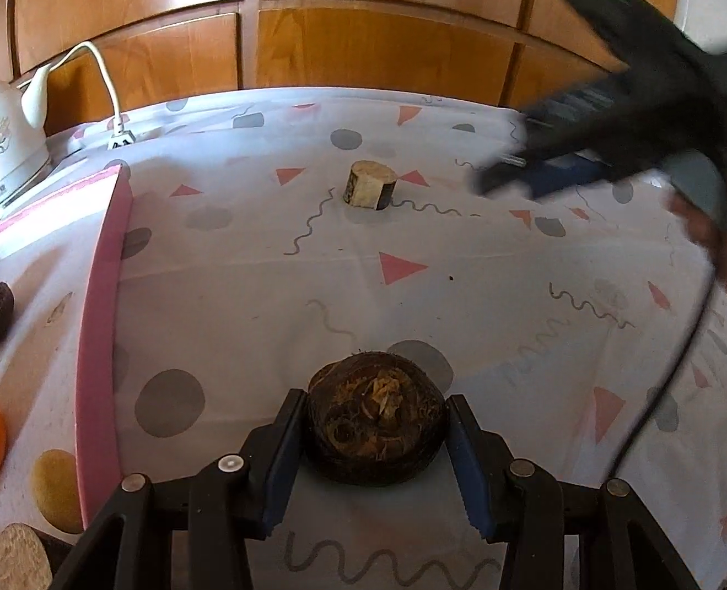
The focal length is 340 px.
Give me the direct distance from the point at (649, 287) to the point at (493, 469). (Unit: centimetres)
The distance is about 25.7 centimetres.

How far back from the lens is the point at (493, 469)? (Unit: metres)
Estimated at 0.071 metres.

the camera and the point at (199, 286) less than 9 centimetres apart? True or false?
False.

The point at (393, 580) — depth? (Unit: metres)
Approximately 0.078 metres.

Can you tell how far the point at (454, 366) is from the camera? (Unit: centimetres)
Roughly 14.3 centimetres from the viewpoint.

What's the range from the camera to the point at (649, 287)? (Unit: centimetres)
It's about 21.1 centimetres away.

